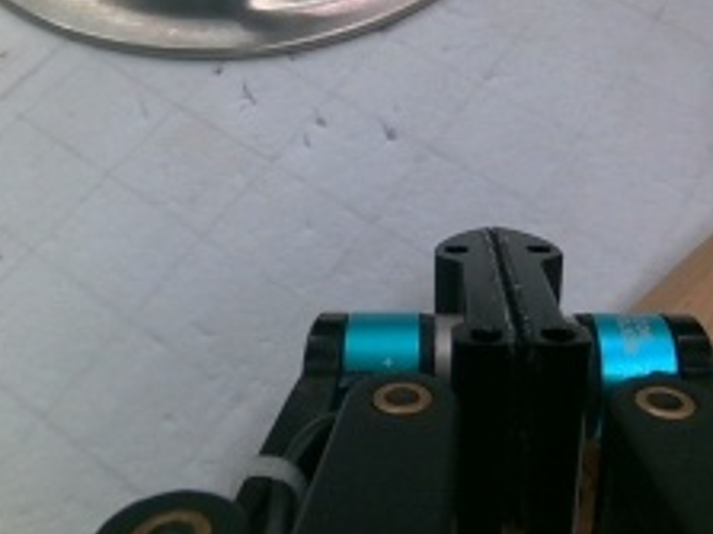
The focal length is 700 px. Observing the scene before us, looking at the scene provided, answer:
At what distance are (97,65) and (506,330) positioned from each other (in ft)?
0.38

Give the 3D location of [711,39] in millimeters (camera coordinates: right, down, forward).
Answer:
(80, -51, 148)

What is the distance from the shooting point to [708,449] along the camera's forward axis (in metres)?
0.06

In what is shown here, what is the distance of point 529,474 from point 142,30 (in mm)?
124

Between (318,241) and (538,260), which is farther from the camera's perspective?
(318,241)

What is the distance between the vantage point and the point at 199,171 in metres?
0.14

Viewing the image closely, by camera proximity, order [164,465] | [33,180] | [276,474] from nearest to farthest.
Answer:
[276,474] < [164,465] < [33,180]

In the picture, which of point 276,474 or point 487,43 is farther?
point 487,43

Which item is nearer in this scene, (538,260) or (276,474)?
(276,474)

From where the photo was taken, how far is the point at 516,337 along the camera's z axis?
7.6cm

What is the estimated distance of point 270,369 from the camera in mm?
120

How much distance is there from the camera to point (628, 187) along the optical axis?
133 mm

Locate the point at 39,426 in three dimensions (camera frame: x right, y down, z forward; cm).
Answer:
(-5.1, 2.6, 11.8)

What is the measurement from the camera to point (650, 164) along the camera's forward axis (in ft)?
0.44

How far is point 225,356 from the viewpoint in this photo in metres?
0.12

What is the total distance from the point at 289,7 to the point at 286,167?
40 millimetres

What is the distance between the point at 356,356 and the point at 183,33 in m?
0.10

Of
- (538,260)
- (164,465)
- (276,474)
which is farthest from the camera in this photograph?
(164,465)

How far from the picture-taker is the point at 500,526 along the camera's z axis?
7.8cm

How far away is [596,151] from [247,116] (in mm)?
71

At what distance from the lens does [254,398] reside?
11.8 centimetres

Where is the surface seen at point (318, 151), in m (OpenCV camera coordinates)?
(-0.007, -0.023, 0.139)

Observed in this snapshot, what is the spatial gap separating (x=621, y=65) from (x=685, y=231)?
0.04 meters
